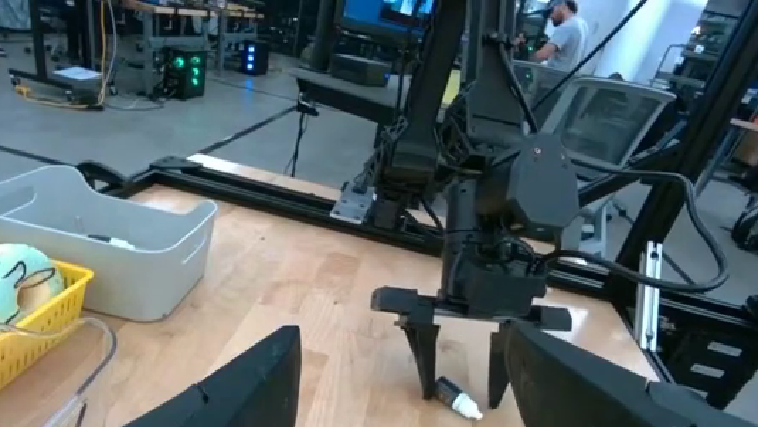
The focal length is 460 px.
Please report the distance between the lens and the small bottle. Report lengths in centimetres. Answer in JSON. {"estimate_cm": 41.6}
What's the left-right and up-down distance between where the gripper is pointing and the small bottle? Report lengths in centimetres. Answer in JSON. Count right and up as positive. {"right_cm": 7.2, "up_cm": -20.3}
